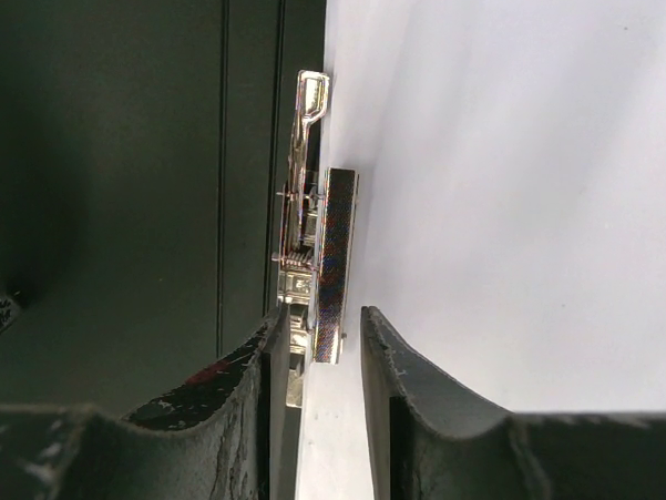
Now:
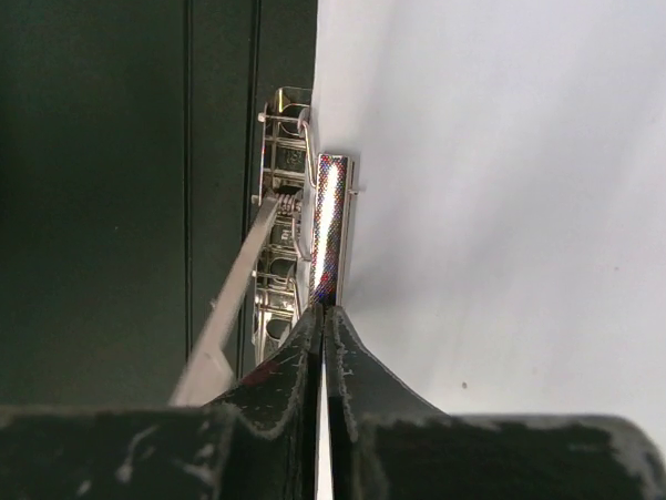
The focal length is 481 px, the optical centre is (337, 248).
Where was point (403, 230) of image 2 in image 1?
[395, 279]
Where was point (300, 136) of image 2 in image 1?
[313, 207]
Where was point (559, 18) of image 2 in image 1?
[508, 121]
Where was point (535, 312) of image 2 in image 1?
[503, 344]
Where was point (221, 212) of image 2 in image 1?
[247, 266]
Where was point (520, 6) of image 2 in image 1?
[479, 112]
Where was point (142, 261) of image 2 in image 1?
[181, 305]
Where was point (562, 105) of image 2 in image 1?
[515, 184]
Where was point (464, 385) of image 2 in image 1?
hidden
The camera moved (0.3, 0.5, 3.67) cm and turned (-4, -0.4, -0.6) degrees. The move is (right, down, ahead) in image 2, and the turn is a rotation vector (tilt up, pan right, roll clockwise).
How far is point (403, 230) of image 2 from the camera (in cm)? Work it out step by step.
In image 1: (395, 279)
Lens distortion: small
With the camera's turn undone = (395, 279) rotated by (4, 0.4, 0.6) degrees = (398, 246)
Shift in y = 246 - 230 = 16 px
Pixels from centre = 246 - 248 = -2 px
Depth = (focal length × move down - pixels from centre × move ahead) / shift = (481 × 0.5 - (-2) × 3.67) / 16 = (240.5 - (-7.34)) / 16 = 247.84 / 16 = 15.5 cm
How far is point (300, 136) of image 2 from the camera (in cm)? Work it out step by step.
In image 1: (313, 207)
Lens distortion: small
With the camera's turn undone = (313, 207) rotated by (4, 0.4, 0.6) degrees = (317, 173)
Shift in y = 173 - 136 = 37 px
Pixels from centre = 173 - 248 = -75 px
Depth = (focal length × move down - pixels from centre × move ahead) / shift = (481 × 0.5 - (-75) × 3.67) / 37 = (240.5 - (-275.25)) / 37 = 515.75 / 37 = 13.9 cm
